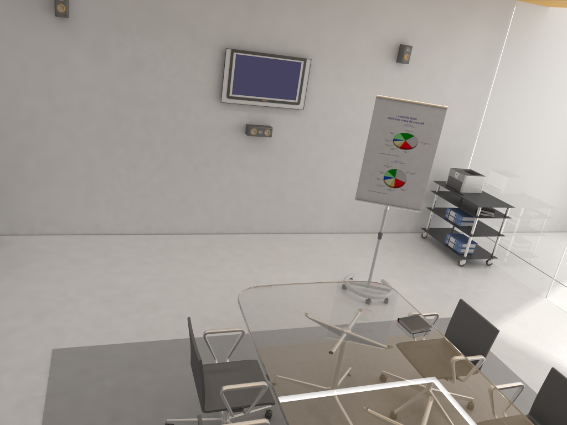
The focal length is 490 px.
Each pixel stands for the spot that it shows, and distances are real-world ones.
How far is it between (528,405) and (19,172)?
5321mm

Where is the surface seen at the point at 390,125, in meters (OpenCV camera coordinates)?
(1.02, -0.83, 4.68)

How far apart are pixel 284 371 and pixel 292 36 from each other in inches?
157

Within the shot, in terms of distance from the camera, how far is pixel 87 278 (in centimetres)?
481

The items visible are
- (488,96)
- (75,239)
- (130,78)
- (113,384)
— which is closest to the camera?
(113,384)

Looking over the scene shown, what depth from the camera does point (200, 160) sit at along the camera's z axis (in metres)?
5.78

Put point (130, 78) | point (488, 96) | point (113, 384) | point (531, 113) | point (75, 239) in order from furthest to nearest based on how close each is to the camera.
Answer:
point (488, 96) > point (531, 113) > point (75, 239) > point (130, 78) > point (113, 384)

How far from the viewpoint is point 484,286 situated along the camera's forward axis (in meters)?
5.92

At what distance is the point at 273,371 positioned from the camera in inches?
111

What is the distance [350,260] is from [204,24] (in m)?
3.19

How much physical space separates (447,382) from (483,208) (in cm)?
380

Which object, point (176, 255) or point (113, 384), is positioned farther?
point (176, 255)

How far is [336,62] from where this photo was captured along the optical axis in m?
5.85

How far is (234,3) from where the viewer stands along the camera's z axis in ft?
17.2

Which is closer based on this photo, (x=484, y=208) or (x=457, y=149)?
(x=484, y=208)

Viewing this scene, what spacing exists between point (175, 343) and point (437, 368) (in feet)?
6.92

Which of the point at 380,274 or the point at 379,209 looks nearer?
the point at 380,274

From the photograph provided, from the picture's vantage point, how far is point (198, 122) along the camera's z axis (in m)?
5.60

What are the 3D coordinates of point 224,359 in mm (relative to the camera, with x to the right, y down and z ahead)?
(-476, 1192, 3966)

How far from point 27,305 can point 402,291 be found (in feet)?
12.3

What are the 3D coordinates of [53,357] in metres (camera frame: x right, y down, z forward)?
(-1.74, 1.09, 3.71)

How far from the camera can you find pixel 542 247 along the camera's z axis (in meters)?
5.89

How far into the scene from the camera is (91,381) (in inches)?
139
